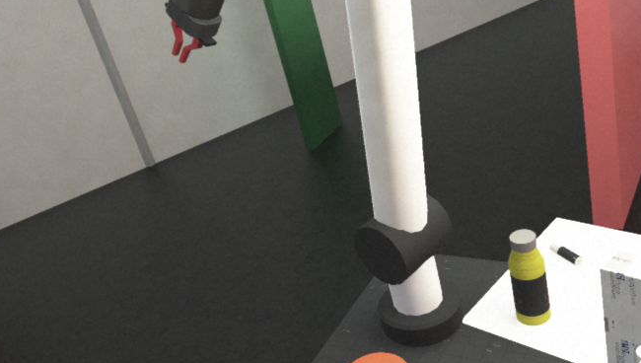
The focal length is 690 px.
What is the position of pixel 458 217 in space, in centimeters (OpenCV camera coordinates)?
(50.0, 13.1, 250.9)

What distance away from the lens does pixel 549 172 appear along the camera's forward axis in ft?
8.611

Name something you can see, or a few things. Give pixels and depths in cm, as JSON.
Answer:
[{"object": "bottle", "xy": [529, 279], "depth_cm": 82.1}, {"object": "battery", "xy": [566, 254], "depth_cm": 94.1}]

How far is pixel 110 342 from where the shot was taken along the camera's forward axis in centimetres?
236.5

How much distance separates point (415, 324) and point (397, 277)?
0.075 metres

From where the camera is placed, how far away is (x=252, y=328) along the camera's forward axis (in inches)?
87.98

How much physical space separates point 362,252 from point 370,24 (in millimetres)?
301

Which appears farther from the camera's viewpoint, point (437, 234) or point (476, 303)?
point (476, 303)

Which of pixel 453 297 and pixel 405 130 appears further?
pixel 453 297

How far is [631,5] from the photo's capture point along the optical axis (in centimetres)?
215.4

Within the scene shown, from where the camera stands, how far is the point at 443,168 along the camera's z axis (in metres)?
2.863

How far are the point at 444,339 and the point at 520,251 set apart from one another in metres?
0.151

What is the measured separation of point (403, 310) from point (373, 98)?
300 millimetres

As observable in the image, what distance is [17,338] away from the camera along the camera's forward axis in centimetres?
253.6

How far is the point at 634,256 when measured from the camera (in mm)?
573

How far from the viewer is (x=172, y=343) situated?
89.51 inches

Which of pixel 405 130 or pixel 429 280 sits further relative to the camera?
pixel 429 280

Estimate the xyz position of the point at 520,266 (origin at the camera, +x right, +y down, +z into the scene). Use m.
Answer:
(0.237, 0.101, 0.819)
